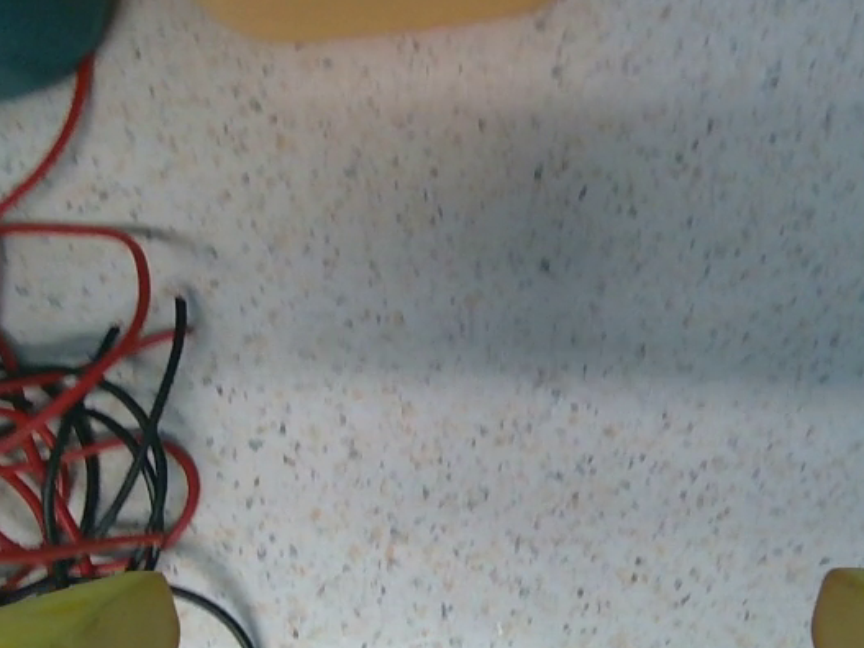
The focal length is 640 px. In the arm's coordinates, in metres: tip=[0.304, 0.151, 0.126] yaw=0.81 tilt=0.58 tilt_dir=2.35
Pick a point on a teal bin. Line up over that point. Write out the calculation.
Teal bin: at (31, 23)
Spot straight below the gripper: (486, 520)
Gap right in the picture ≈ -0.129 m
Gap up in the picture ≈ 0.143 m
Picture right, in the arm's axes = (cos(yaw), sin(yaw)) = (cos(0.81), sin(0.81)) = (0.689, 0.724)
Picture up, in the arm's axes = (-sin(yaw), cos(yaw)) = (-0.724, 0.689)
Move = gap right * picture right + gap up * picture up = -0.129 * (0.689, 0.724) + 0.143 * (-0.724, 0.689) = (-0.192, 0.005) m
New position = tip + move = (0.304, 0.151) + (-0.192, 0.005) = (0.112, 0.156) m
Distance to move = sqrt((-0.192)^2 + 0.005^2) = 0.192 m
Already lined up (within 0.02 m)? 0.192 >= 0.02, so no
